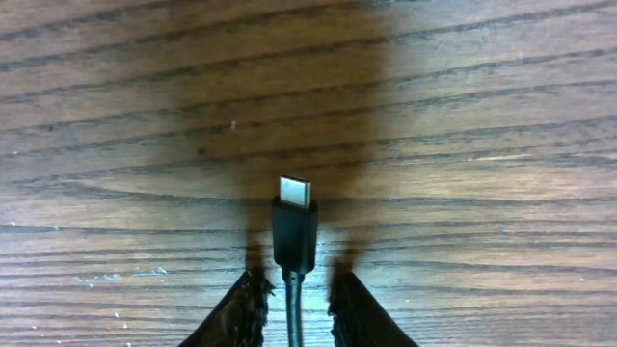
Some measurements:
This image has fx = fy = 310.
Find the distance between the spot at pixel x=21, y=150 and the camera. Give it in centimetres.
8.0 centimetres
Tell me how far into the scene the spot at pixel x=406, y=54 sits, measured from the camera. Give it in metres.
0.070 metres
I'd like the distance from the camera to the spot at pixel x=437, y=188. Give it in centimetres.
8.4 centimetres
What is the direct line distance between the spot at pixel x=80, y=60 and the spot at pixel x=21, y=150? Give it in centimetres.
3.1 centimetres
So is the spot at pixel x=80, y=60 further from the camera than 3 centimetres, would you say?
yes
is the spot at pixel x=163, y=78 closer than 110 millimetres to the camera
yes
